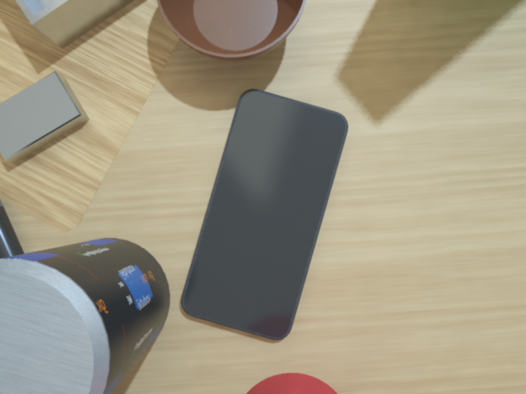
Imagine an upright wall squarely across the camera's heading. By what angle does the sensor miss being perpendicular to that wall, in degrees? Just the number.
1
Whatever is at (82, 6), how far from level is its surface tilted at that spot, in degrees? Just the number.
90
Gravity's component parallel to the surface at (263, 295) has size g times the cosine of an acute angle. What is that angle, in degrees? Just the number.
90
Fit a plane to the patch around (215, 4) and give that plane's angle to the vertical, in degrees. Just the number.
90
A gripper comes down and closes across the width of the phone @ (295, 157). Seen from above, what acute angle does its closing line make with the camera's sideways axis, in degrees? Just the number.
17
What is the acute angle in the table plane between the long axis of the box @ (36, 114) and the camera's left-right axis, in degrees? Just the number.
31
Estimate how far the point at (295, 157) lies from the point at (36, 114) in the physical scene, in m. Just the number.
0.156
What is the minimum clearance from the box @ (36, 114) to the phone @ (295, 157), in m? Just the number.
0.086
